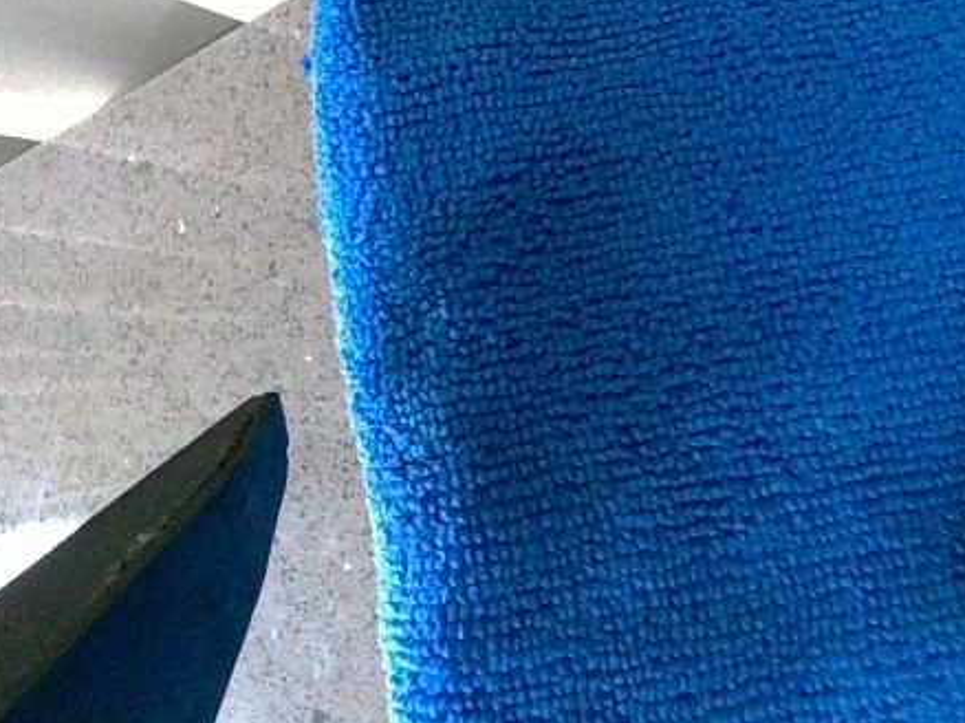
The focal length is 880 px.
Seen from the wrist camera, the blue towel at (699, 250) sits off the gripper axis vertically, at 0.6 in up.
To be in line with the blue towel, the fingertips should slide 0.4 in to the right.
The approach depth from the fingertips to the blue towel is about 0.6 in.
